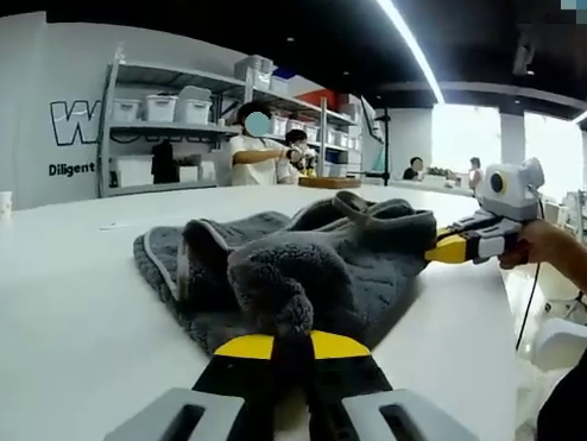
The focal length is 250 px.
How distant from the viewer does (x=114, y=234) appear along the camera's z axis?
0.36 m

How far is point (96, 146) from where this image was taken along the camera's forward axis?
189.8 centimetres

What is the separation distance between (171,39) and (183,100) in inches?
46.17

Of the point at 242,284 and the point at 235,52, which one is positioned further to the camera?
the point at 235,52

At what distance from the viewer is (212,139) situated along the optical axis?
2.98m

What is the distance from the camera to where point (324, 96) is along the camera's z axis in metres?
4.57

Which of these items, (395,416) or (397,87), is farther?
(397,87)

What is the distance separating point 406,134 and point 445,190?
112.29 inches

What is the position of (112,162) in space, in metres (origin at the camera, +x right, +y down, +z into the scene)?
(-1.718, -0.555, 1.897)

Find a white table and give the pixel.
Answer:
(36,316)

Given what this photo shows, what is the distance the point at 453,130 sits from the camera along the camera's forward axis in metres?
4.43

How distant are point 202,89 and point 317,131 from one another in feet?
7.12

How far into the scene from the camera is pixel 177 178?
243.4 centimetres

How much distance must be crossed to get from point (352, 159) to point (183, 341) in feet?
16.39

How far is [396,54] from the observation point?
3.16 m

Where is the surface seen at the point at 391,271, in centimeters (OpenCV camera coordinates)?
(8.0, 4.1, 19.1)

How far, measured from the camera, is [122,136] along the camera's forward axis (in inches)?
82.86

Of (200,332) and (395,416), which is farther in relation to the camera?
(200,332)
